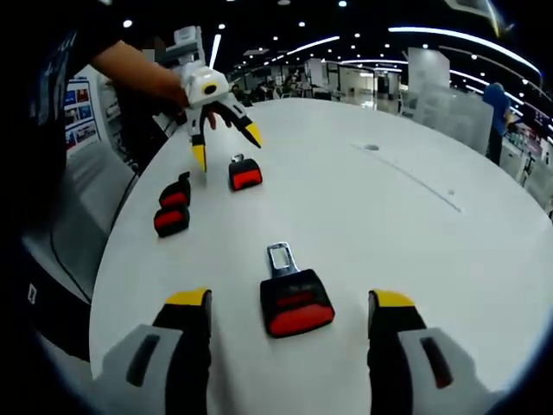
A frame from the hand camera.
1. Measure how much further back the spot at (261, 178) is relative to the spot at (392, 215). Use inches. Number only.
2.9
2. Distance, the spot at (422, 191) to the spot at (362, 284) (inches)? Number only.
8.3
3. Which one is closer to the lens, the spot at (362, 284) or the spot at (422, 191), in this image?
spot at (362, 284)
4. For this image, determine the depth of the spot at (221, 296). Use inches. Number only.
5.8
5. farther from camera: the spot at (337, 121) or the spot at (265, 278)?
spot at (337, 121)
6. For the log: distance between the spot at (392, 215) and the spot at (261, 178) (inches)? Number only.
7.8
